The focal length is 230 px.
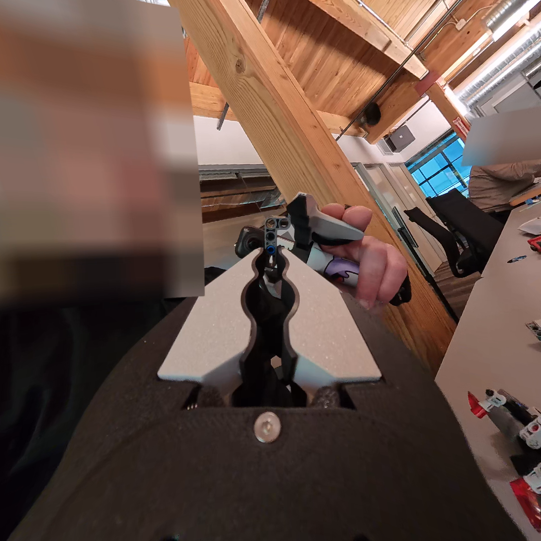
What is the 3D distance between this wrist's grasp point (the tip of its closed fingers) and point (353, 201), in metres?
0.570

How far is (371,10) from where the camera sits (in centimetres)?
267.2

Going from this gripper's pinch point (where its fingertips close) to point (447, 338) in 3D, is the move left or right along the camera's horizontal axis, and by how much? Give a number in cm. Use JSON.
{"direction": "right", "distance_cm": 46.7}

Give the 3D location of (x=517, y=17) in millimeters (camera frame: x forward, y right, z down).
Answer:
(2823, 3075, -3142)

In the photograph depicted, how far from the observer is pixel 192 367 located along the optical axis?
0.215ft

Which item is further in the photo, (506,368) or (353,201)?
(353,201)

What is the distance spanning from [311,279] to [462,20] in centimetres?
561.3

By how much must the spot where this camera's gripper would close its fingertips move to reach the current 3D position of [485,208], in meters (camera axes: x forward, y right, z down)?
(1.354, 1.423, -0.399)

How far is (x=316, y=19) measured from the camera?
2509mm

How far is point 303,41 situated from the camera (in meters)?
2.669

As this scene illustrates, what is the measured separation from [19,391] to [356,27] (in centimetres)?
362.8

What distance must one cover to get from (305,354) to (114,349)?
26.7 cm

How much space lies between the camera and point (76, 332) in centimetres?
24.9

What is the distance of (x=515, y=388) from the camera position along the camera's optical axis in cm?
21.9

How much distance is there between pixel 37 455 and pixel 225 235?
10.274 ft

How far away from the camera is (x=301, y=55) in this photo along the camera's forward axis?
9.207 ft

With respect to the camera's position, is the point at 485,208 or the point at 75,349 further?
the point at 485,208

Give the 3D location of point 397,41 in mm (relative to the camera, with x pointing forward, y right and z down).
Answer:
(2972, 1666, -3001)

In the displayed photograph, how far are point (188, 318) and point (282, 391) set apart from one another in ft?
1.071

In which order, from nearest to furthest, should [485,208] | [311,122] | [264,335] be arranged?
[264,335] < [311,122] < [485,208]

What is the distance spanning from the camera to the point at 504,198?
1.425 meters

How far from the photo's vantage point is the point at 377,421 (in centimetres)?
5.1

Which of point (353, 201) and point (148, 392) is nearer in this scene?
point (148, 392)

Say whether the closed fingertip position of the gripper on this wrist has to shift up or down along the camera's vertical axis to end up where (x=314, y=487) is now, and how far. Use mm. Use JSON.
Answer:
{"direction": "down", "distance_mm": 54}

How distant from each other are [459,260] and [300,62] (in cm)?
302.1

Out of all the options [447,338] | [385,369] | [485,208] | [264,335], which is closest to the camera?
[385,369]

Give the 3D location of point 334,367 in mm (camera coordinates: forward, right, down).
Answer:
(66, 19, 28)
